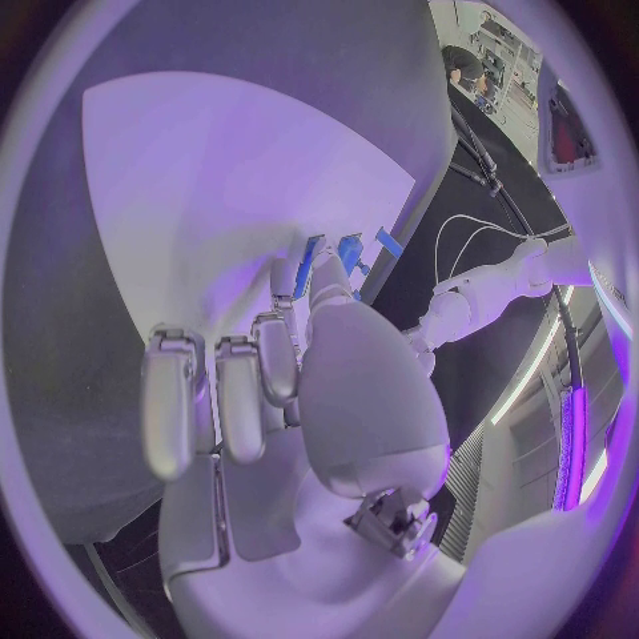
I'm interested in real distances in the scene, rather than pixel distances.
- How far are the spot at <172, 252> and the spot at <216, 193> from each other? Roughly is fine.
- Roughly 0.03 meters.
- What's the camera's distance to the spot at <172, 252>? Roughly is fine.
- Roughly 0.07 meters.
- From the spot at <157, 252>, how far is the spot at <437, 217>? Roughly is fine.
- Roughly 0.80 meters.
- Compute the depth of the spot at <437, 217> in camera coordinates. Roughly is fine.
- Roughly 0.56 meters.
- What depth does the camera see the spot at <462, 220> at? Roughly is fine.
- Roughly 0.51 meters.
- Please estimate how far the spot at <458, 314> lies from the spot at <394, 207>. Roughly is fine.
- Roughly 0.22 meters.
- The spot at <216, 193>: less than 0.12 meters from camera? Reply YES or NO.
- YES.
